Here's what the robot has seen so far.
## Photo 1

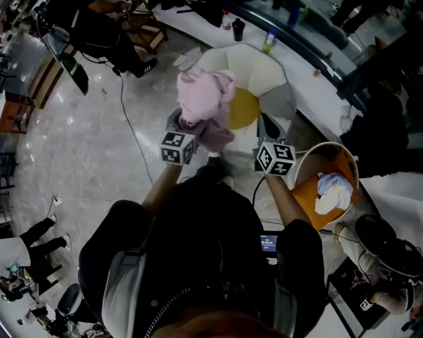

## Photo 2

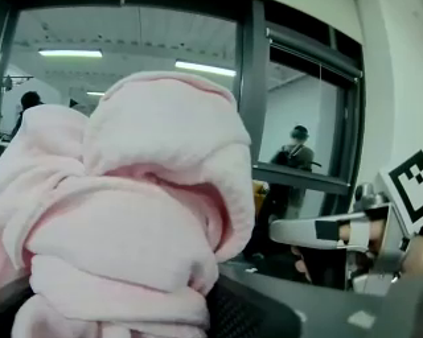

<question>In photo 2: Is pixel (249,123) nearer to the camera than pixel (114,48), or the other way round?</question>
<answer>Pixel (249,123).</answer>
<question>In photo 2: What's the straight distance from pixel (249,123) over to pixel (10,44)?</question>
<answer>166 cm.</answer>
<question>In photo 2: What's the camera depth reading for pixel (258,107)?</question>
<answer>111 cm.</answer>
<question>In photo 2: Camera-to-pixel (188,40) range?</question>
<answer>296 cm.</answer>
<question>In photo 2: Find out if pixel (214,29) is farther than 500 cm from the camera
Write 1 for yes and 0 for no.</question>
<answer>0</answer>
